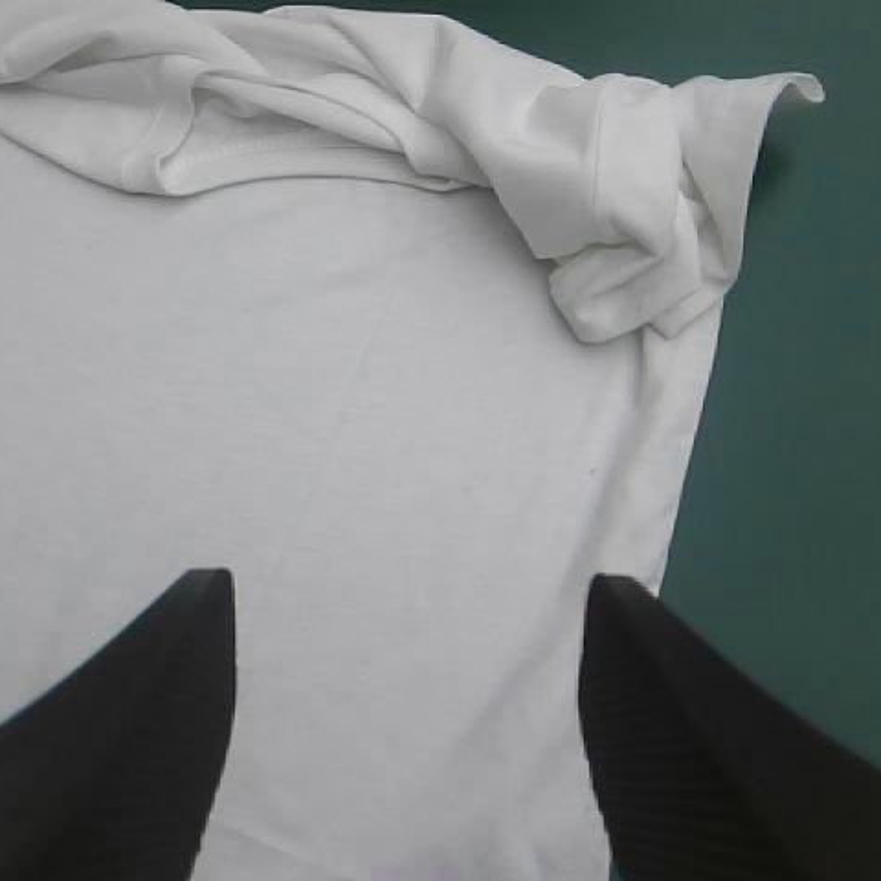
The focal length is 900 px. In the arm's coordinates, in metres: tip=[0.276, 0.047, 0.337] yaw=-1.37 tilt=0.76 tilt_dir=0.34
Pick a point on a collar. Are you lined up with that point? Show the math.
Collar: at (274, 155)
Spot straight below the gripper: (480, 728)
Gap right in the image ≈ -0.104 m
Gap up in the image ≈ 0.283 m
Image right, in the arm's axes = (cos(yaw), sin(yaw)) = (cos(-1.37), sin(-1.37)) = (0.199, -0.980)
Image up, in the arm's axes = (-sin(yaw), cos(yaw)) = (0.980, 0.199)
Move = gap right × image right + gap up × image up = -0.104 × (0.199, -0.980) + 0.283 × (0.980, 0.199) = (0.257, 0.158) m
Goal = tip + move = (0.276, 0.047) + (0.257, 0.158) = (0.533, 0.205) m
Distance to move = √(0.257² + 0.158²) = 0.302 m
Lined up (within 0.02 m)? 0.302 ≥ 0.02, so no
